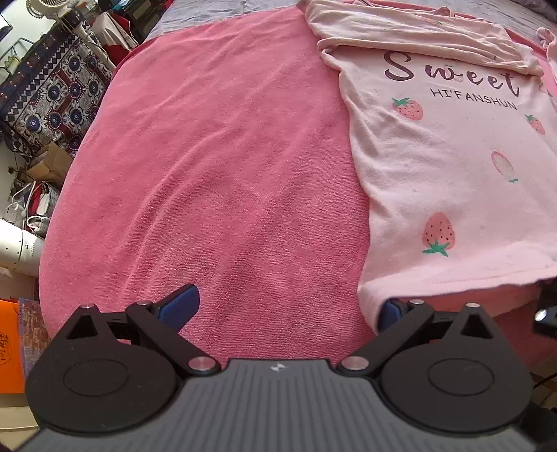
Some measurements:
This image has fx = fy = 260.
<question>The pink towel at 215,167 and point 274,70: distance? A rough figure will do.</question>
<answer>142 millimetres.</answer>
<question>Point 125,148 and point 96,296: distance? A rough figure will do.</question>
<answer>161 millimetres.</answer>
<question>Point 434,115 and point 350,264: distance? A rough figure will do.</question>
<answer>169 millimetres.</answer>
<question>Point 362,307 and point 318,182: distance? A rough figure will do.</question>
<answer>100 millimetres.</answer>
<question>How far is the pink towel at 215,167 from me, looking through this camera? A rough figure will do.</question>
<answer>212 millimetres.</answer>
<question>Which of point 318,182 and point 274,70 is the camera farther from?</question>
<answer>Point 274,70.</answer>
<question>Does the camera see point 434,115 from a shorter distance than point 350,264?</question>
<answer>No.</answer>
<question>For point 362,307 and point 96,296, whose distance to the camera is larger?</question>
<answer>Point 96,296.</answer>
